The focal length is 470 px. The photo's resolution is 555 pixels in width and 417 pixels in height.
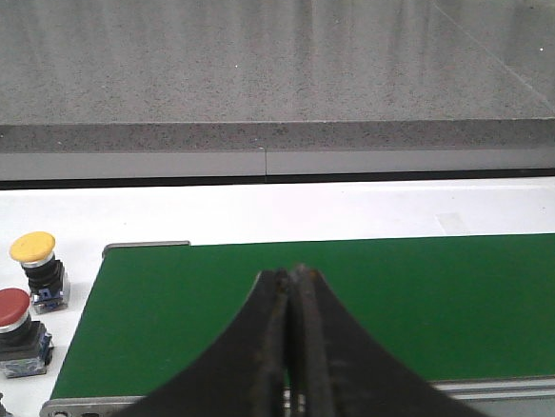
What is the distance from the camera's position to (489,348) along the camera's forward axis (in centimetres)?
34.7

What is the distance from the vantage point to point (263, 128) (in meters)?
0.58

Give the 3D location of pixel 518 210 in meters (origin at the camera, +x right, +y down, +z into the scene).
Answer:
(0.306, 0.003, 0.591)

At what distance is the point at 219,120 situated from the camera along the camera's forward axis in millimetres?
581

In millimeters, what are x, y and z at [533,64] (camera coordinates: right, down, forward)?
(415, -234, 746)

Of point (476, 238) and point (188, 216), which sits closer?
point (476, 238)

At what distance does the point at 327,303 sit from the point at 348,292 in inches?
12.00

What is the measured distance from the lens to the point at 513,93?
2.132ft

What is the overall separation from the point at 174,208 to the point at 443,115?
363 millimetres

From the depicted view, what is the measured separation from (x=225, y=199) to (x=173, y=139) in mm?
100

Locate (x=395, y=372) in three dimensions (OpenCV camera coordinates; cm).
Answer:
(1.8, 2.5, 7.1)

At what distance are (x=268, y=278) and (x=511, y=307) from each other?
33.7cm

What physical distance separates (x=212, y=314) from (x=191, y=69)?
455mm

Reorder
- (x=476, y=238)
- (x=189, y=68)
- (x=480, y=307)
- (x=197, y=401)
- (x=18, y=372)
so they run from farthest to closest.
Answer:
1. (x=189, y=68)
2. (x=476, y=238)
3. (x=18, y=372)
4. (x=480, y=307)
5. (x=197, y=401)

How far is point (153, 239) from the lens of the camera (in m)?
0.55

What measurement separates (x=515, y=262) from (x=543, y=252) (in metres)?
0.03

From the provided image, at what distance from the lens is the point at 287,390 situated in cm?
10.2

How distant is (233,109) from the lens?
23.83 inches

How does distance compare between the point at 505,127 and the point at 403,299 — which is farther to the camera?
the point at 505,127

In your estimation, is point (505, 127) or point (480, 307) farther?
point (505, 127)

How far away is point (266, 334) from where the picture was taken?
0.08 metres

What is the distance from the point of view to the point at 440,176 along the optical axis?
0.65 meters

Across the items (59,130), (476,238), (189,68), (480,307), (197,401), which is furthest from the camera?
(189,68)
